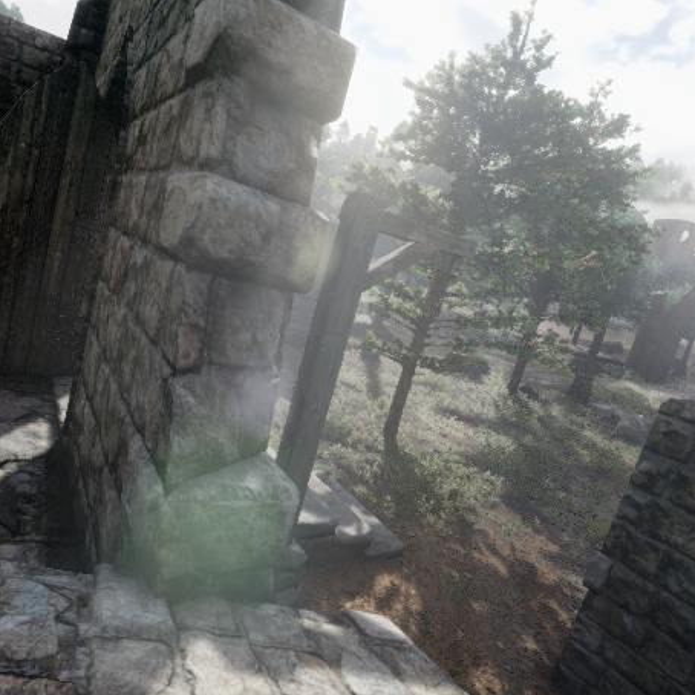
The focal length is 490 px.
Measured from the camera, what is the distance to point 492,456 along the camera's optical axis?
43.2 ft

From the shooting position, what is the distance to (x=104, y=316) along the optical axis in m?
3.81

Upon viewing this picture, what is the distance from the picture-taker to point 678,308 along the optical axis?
1461 inches

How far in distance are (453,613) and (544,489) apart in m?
5.83

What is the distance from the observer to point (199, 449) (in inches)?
91.4

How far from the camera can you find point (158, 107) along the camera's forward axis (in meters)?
3.21

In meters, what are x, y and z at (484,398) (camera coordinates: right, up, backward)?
(5.16, -1.91, -19.84)

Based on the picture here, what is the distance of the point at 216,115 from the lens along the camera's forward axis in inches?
87.8

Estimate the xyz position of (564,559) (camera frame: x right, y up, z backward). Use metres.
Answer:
(3.79, -3.75, -9.53)

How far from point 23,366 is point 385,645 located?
526cm

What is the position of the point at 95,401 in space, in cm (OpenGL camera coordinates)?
(-196, -42, -364)

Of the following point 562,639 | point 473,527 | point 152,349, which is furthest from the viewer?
point 473,527

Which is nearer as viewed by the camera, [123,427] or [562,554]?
[123,427]

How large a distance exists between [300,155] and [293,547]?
13.0ft

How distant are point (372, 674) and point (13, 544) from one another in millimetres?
2608

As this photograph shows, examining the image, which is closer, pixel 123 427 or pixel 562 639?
pixel 123 427

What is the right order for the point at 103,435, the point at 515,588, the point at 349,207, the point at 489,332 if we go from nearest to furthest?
the point at 103,435, the point at 349,207, the point at 515,588, the point at 489,332

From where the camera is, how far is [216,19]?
2.21 metres

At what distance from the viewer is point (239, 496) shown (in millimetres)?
2328

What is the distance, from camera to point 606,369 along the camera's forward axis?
125 ft

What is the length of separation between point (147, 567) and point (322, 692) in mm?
879

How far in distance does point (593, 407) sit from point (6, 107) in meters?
24.8

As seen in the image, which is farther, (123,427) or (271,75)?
(123,427)
